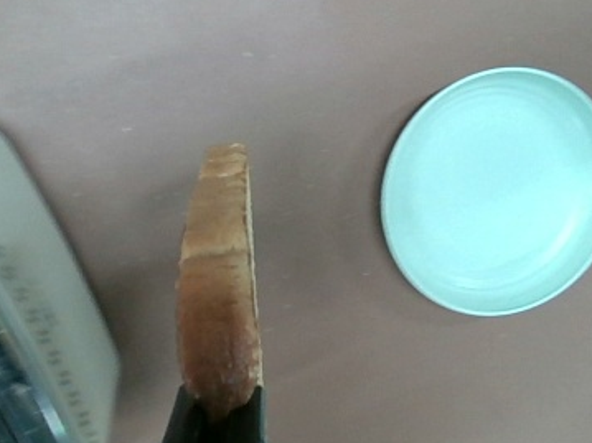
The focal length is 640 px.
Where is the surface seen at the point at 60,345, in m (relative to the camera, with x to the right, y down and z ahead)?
(-0.133, 0.070, 0.359)

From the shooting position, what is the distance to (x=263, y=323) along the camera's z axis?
52.1cm

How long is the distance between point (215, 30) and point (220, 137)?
79 mm

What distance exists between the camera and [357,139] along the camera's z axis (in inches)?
19.70

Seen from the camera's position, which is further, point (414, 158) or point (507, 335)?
point (507, 335)

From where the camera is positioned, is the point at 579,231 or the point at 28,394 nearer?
the point at 28,394

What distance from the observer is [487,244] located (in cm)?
53.8

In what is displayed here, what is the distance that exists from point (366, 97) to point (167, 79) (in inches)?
6.03

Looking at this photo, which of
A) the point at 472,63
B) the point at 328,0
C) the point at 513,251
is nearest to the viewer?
the point at 328,0

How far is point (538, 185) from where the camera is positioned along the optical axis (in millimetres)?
534

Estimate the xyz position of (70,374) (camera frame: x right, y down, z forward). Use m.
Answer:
(-0.127, 0.086, 0.357)

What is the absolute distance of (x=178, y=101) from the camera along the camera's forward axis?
1.532 ft

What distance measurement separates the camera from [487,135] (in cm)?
51.5

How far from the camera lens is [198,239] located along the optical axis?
0.161 meters

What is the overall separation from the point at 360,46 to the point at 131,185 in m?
0.203

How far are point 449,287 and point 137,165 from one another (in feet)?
0.878

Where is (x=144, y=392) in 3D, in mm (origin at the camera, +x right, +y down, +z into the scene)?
(-122, 137, 515)

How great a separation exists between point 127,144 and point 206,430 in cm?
35.3

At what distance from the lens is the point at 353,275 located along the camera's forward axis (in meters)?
0.527

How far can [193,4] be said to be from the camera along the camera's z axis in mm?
453

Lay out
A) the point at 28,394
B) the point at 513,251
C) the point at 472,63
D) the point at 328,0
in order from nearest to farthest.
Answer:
the point at 28,394 → the point at 328,0 → the point at 472,63 → the point at 513,251

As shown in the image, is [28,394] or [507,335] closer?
[28,394]
